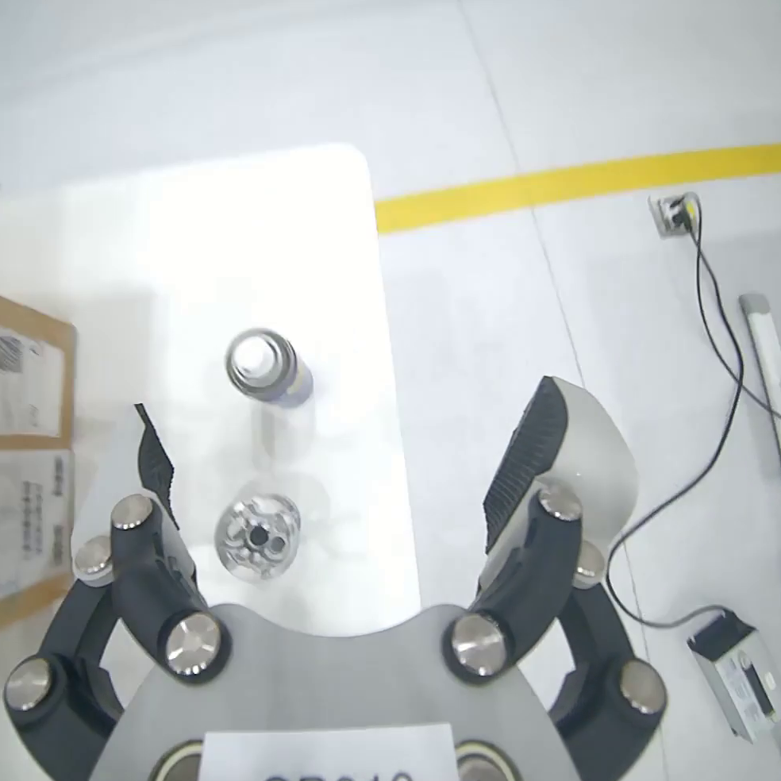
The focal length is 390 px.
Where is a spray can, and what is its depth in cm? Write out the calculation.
Position in the image: (265, 367)
Edge pixels: (245, 394), (292, 347)
Span in the image = √((292 − 245)² + (394 − 347)²) = 66 px
Real span ≈ 4.0 cm
Distance = focal length × real span ÷ span in the image = 390 × 4.0 ÷ 66 = 23.6 cm
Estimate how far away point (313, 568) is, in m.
0.308
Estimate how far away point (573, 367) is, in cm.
88.2
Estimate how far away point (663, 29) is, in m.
1.046
